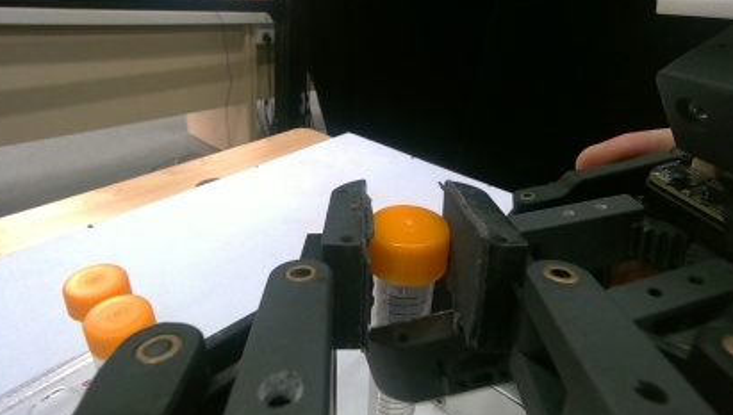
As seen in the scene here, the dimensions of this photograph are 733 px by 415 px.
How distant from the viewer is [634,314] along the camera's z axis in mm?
86

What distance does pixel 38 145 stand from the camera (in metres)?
1.981

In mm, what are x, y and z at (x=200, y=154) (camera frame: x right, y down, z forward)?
(-902, -292, 2101)

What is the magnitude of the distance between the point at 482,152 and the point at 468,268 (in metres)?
1.157

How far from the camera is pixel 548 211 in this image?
0.131 metres

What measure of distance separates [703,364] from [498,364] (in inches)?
1.65

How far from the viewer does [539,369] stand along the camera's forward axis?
68 mm

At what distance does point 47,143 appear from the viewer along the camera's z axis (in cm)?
200.5

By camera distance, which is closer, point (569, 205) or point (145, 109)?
point (569, 205)

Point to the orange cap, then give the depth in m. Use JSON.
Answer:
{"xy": [409, 243], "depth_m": 0.093}

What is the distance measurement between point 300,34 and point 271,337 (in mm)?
1590

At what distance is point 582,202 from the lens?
129 mm

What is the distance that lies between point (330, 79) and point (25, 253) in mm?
1312

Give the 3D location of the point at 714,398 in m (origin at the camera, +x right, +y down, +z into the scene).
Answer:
(0.059, 0.032, 0.065)

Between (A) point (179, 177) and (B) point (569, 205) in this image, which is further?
(A) point (179, 177)

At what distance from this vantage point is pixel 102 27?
4.189 ft

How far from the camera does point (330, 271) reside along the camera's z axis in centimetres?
7.3

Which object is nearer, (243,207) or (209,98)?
(243,207)
